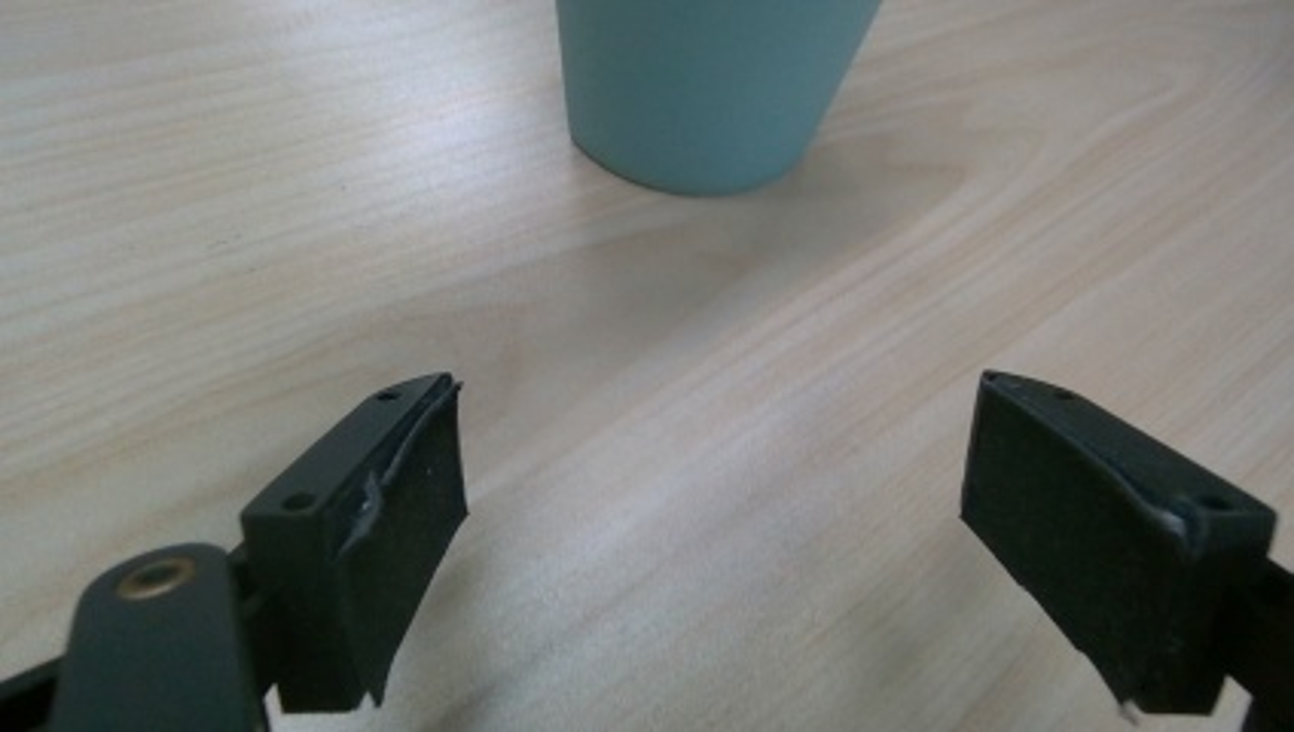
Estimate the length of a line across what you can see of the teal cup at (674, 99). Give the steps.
Real size ~ 6.5 cm
Edge pixels: (566, 99), (831, 99)
Apparent size = 831 - 566 = 265 px
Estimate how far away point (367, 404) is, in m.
0.09
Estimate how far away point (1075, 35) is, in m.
0.25
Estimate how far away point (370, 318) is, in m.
0.14
